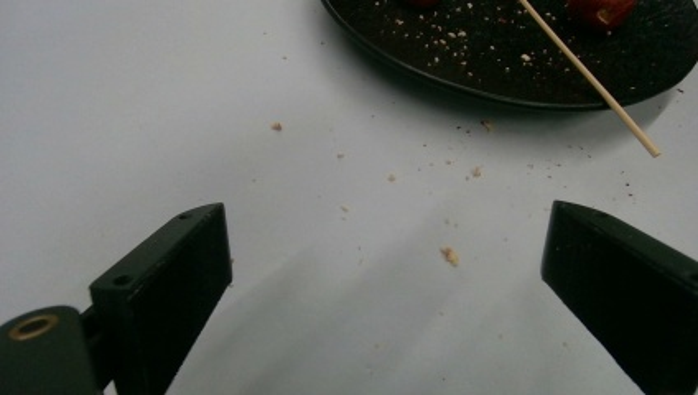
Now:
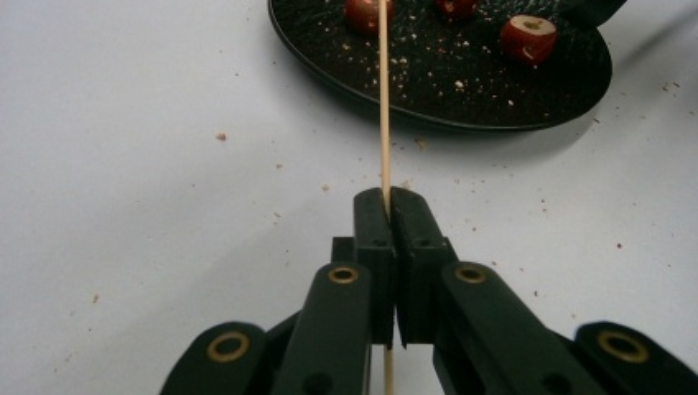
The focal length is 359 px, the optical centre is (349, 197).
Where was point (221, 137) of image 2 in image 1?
[276, 127]
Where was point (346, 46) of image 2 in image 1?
[400, 21]
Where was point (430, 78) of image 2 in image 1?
[493, 52]
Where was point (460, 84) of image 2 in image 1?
[526, 58]
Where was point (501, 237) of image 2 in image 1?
hidden
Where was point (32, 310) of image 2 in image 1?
hidden
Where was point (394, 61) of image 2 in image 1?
[452, 35]
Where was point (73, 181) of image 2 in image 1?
[132, 181]
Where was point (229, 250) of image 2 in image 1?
[299, 249]
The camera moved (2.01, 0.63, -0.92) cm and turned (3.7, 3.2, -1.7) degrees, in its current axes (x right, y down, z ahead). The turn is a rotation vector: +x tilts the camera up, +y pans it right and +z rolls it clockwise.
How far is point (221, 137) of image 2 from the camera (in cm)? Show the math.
Same point in image 1: (276, 127)
Lens distortion: small
With the camera's turn undone = (276, 127) rotated by (-3.7, -3.2, 1.7) degrees = (258, 148)
Shift in x = 258 - 221 = 37 px
Pixels from centre = 258 - 349 = -91 px
Depth = (focal length × move right - pixels from centre × move ahead) / shift = (359 × 2.01 - (-91) × (-0.92)) / 37 = (721.59 - 83.72) / 37 = 637.87 / 37 = 17.2 cm
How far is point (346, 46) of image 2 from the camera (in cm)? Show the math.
Same point in image 1: (400, 21)
Lens distortion: small
With the camera's turn undone = (400, 21) rotated by (-3.7, -3.2, 1.7) degrees = (383, 51)
Shift in x = 383 - 346 = 37 px
Pixels from centre = 383 - 349 = 34 px
Depth = (focal length × move right - pixels from centre × move ahead) / shift = (359 × 2.01 - 34 × (-0.92)) / 37 = (721.59 - (-31.28)) / 37 = 752.87 / 37 = 20.3 cm
